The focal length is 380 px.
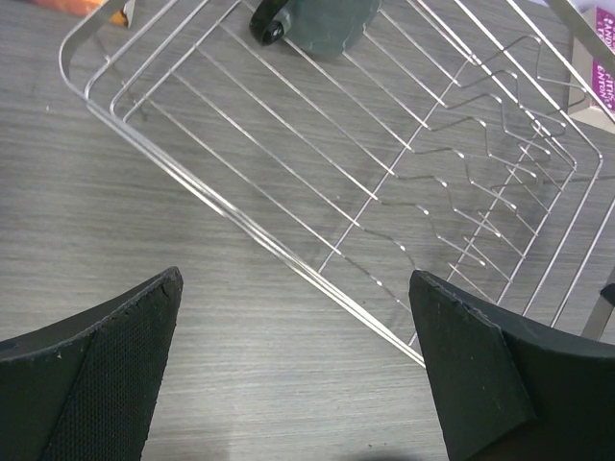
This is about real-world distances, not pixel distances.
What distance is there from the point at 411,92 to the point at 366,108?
0.184ft

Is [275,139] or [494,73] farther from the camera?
[494,73]

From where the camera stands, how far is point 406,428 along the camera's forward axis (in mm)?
357

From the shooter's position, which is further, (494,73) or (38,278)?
(494,73)

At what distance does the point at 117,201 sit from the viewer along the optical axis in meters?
0.299

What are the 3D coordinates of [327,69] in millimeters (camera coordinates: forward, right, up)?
(359, 18, 156)

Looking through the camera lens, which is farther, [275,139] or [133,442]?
[275,139]

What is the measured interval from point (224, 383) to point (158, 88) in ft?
0.829

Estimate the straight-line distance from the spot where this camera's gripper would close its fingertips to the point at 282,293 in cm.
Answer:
18.7

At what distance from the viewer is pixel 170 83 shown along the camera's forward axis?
0.317m

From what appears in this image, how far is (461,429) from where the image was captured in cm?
10.5

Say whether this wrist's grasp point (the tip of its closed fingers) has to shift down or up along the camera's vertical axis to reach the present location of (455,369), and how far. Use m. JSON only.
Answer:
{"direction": "down", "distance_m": 0.021}

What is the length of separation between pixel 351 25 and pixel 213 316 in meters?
0.272

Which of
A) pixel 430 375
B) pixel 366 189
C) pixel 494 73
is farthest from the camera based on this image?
pixel 494 73

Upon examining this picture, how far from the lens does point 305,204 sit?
0.343 metres

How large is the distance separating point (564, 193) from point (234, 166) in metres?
0.378

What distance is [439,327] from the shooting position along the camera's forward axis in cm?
12.0

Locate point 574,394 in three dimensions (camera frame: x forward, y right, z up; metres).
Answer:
(0.062, 0.045, -0.027)

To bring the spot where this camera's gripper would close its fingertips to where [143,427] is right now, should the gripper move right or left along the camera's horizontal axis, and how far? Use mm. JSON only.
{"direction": "left", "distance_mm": 47}

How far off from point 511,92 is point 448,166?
12.8cm

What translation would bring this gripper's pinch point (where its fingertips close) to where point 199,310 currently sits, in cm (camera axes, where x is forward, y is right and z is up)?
(16.2, -8.7, -4.6)

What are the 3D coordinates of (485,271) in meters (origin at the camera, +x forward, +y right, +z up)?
(0.396, 0.187, -0.041)

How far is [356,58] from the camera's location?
0.369m

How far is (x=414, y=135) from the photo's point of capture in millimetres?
380

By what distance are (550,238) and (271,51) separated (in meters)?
0.362

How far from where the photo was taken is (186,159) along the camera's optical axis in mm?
317

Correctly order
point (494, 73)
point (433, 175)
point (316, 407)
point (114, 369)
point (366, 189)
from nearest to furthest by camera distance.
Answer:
1. point (114, 369)
2. point (316, 407)
3. point (366, 189)
4. point (433, 175)
5. point (494, 73)
